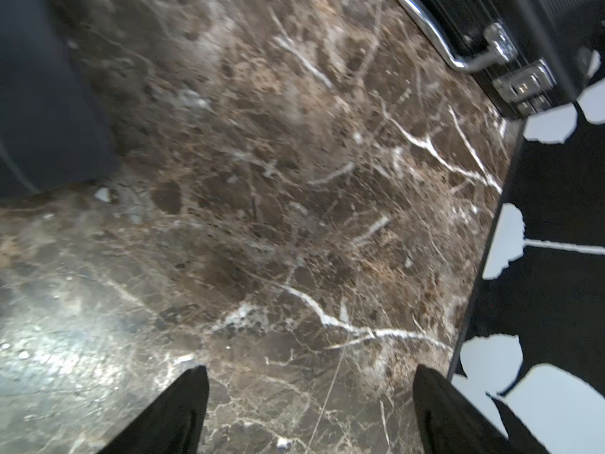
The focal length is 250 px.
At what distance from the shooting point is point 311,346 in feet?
0.616

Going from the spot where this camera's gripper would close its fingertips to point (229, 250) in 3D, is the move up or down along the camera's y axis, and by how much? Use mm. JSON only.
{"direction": "up", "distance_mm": 38}

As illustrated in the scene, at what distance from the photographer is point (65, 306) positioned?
5.07 inches

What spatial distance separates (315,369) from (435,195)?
0.183 m

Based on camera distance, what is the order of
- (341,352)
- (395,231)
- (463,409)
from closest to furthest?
1. (463,409)
2. (341,352)
3. (395,231)

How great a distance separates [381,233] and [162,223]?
0.162 meters

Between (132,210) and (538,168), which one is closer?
(132,210)

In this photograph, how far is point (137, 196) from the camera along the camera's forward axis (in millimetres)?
140

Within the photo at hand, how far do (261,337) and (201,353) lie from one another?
3.8 centimetres

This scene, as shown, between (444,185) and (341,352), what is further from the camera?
(444,185)

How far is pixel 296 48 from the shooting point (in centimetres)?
17.9

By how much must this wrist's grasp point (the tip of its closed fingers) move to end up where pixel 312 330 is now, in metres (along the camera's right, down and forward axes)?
(0.006, 0.019, 0.094)

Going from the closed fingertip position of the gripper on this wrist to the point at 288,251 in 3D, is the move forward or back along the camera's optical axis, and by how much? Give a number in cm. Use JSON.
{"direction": "forward", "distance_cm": 8.5}

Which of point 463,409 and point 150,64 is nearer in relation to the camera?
point 463,409

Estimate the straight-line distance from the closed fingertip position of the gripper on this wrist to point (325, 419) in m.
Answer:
0.133

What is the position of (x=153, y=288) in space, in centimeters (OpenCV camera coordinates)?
(-8.4, 3.2, 14.4)

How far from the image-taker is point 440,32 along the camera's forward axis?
22.4cm

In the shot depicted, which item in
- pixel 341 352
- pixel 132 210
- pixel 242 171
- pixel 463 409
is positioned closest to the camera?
pixel 463 409

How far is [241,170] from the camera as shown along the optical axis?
16.4cm

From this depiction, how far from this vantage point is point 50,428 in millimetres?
127

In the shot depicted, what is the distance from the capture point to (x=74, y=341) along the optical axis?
5.13 inches

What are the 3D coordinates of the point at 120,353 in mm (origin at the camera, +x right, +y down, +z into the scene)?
(-98, 64, 139)

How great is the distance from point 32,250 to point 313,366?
175 mm

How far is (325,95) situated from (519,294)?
1.071 feet

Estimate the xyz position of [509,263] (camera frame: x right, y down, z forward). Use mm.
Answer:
(276, 45, 330)

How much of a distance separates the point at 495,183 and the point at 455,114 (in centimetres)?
9.5

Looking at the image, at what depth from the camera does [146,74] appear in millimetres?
141
